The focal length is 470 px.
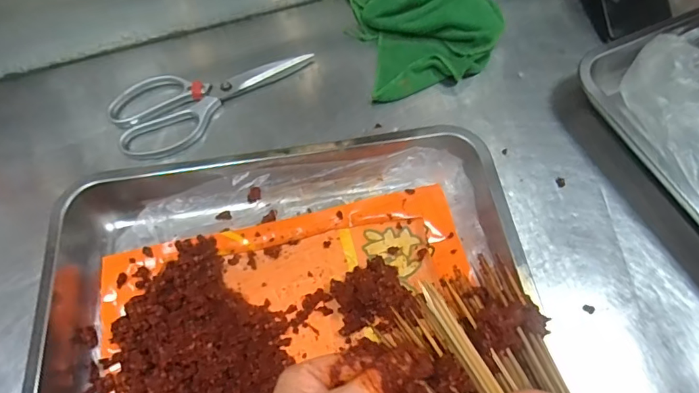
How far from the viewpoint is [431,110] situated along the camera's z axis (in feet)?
1.672

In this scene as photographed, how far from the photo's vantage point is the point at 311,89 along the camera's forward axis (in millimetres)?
528

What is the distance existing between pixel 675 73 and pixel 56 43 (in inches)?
25.48

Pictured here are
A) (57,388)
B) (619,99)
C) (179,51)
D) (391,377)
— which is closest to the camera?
(391,377)

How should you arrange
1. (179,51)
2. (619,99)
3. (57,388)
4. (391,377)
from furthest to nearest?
(179,51)
(619,99)
(57,388)
(391,377)

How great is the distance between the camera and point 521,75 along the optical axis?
0.526 meters

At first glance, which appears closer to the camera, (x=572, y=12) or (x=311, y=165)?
(x=311, y=165)

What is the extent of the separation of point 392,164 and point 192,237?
0.198m

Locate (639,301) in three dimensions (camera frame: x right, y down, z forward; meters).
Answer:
(0.255, 0.092, 0.400)

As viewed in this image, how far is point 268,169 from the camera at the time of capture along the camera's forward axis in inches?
17.16

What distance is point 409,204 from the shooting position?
1.436ft

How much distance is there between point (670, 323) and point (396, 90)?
34.0 centimetres

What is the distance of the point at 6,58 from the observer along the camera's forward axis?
1.746 feet

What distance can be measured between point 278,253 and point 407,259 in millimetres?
119

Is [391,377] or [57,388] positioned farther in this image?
[57,388]

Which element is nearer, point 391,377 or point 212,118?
point 391,377

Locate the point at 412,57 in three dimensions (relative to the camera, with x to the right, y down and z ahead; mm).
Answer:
(72, -158, 532)

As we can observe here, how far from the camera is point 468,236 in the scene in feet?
1.344

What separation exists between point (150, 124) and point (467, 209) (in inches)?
13.26

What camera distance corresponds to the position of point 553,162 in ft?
1.554

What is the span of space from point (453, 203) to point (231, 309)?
22.1cm

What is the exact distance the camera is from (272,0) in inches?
22.77

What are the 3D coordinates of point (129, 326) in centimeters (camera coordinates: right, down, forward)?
(-17.7, 10.5, 37.8)
